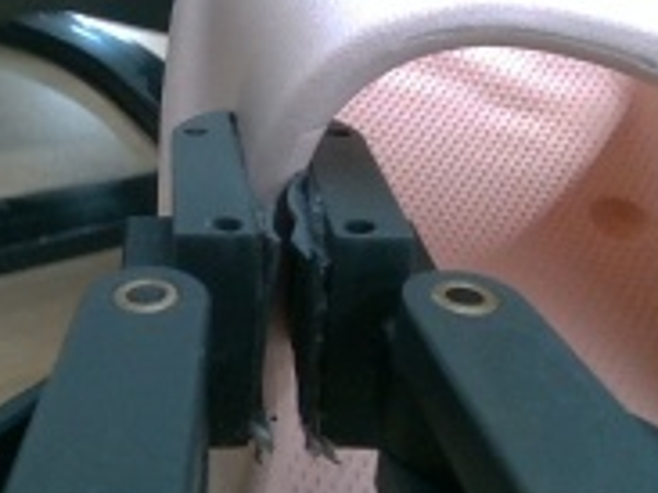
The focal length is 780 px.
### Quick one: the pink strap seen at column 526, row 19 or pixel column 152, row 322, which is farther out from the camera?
The pink strap seen at column 526, row 19.

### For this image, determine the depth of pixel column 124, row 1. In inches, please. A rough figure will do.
9 inches.

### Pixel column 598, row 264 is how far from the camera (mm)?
177 millimetres.

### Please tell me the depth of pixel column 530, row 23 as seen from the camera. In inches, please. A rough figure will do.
4 inches.

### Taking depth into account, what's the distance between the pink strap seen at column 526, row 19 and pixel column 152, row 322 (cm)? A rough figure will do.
6 centimetres.

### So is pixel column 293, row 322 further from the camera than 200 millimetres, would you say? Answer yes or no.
No.

